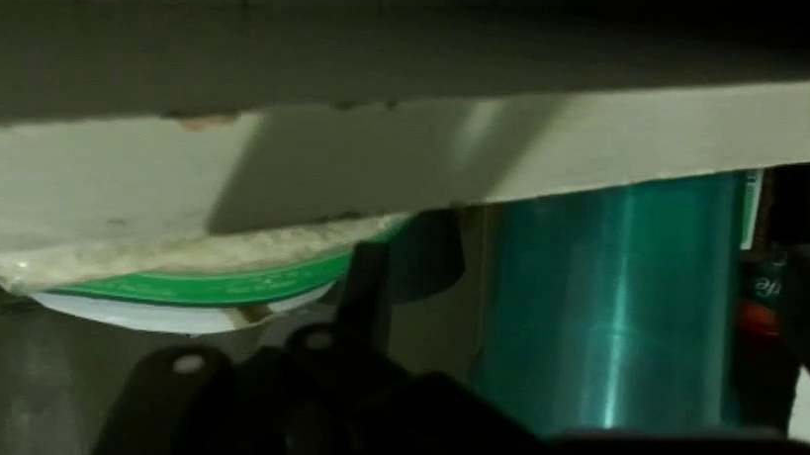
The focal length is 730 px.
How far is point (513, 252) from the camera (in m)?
0.210
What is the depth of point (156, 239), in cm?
11.1
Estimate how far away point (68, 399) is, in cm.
30.2
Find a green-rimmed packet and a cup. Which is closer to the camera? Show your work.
Green-rimmed packet: at (202, 281), depth ≈ 17.3 cm
Cup: at (613, 307), depth ≈ 19.4 cm
Depths: 17.3 < 19.4
Closer: green-rimmed packet
